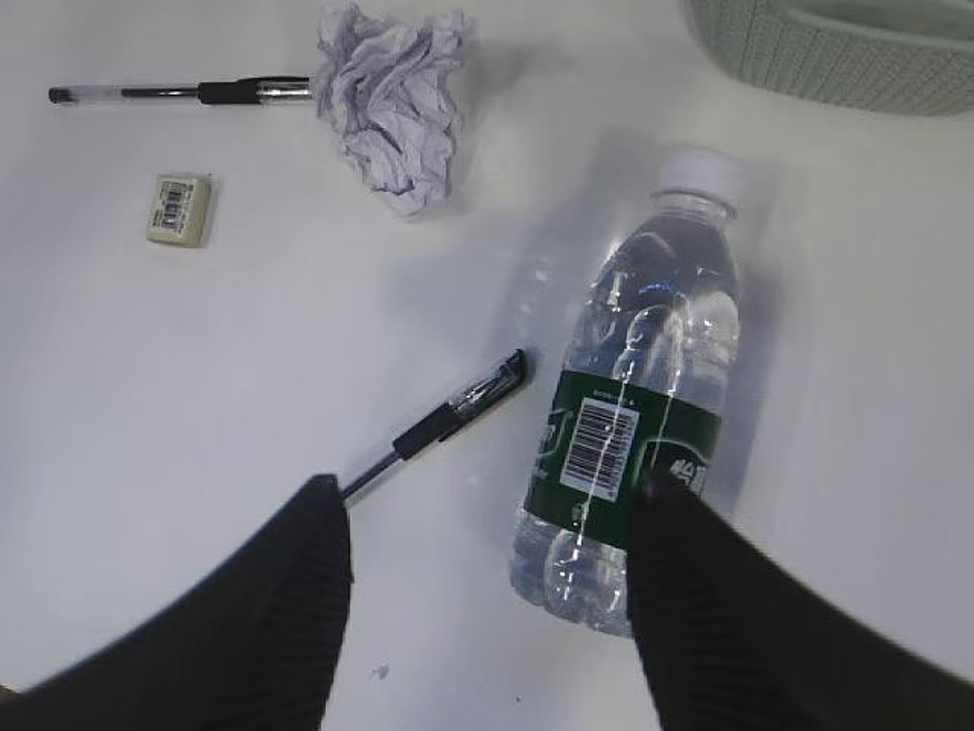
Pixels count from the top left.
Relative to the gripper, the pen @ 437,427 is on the left.
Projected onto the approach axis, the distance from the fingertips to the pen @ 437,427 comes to 17 centimetres.
